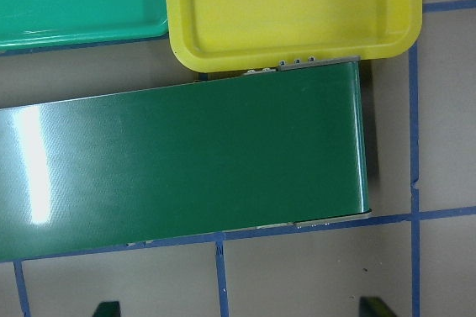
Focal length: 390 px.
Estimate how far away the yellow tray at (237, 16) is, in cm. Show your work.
Actual size ≈ 26.4 cm
Edge pixels: (168, 18), (420, 18)
Size in the image = 420 − 168 = 252 px
Depth = focal length × actual size ÷ size in the image = 390 × 26.4 ÷ 252 = 40.9 cm
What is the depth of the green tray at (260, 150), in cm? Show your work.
Actual size ≈ 14.8 cm
Edge pixels: (138, 91), (157, 237)
Size in the image = √((157 − 138)² + (237 − 91)²) = 147 px
Depth = focal length × actual size ÷ size in the image = 390 × 14.8 ÷ 147 = 39.3 cm
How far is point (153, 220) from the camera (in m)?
0.396
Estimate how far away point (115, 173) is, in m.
0.390
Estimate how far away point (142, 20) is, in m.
0.431
